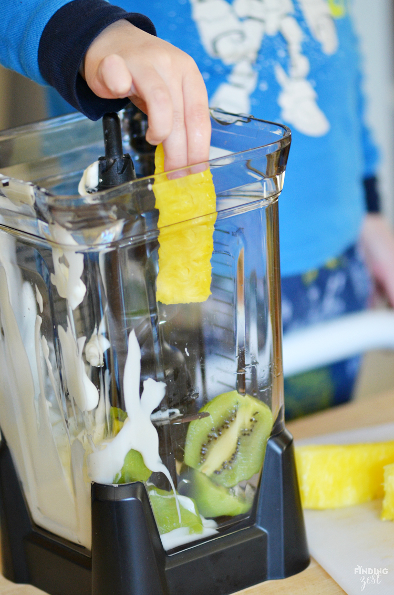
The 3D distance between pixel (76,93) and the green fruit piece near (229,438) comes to 23.6 centimeters.
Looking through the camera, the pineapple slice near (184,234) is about 52.5 centimeters away.
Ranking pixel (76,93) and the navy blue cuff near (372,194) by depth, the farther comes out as the navy blue cuff near (372,194).
